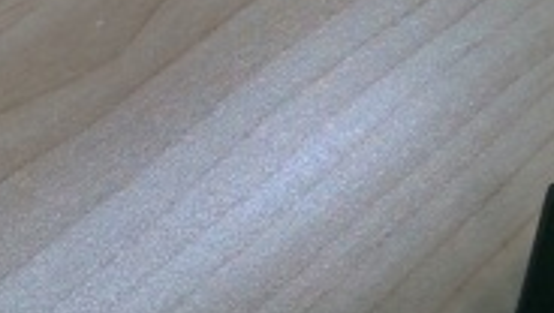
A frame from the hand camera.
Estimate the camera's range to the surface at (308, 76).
Roughly 11.9cm.
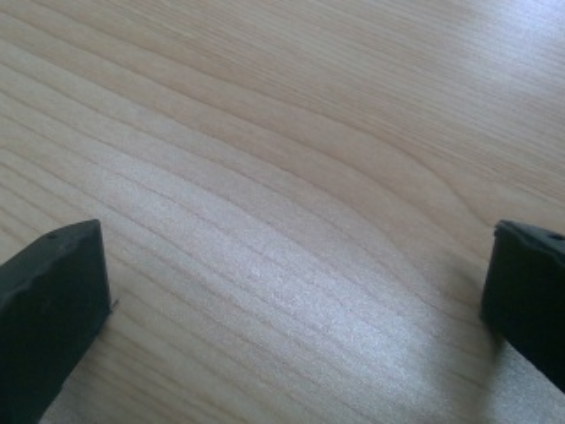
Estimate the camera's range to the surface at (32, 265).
Roughly 6.2cm.
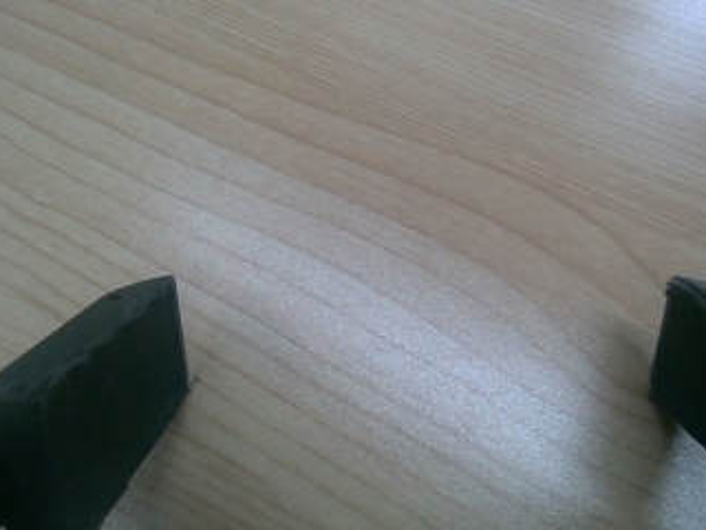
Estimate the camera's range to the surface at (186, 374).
Roughly 9.5cm.
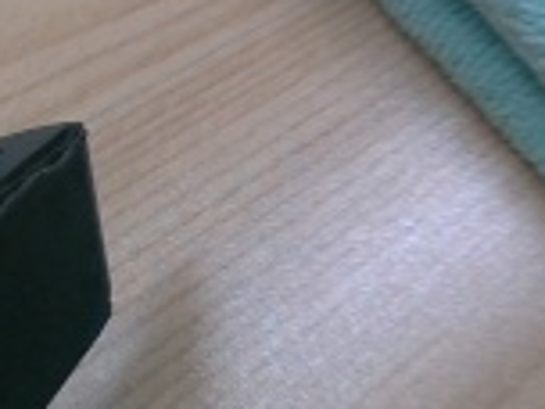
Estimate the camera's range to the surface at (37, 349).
Roughly 8.1cm.
